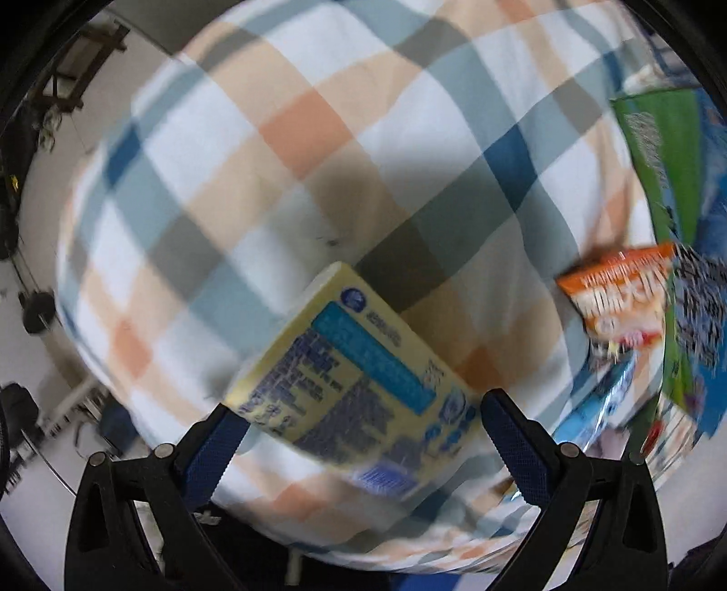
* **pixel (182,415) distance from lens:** 0.107 m
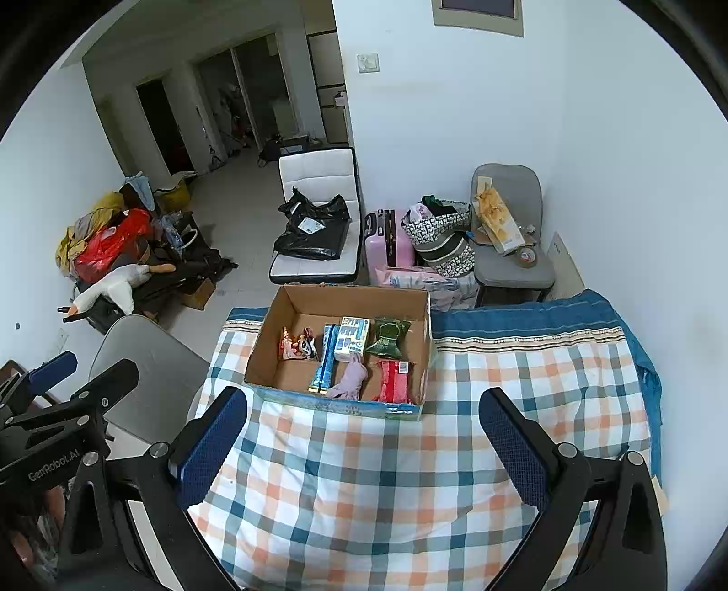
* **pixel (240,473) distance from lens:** 0.423 m
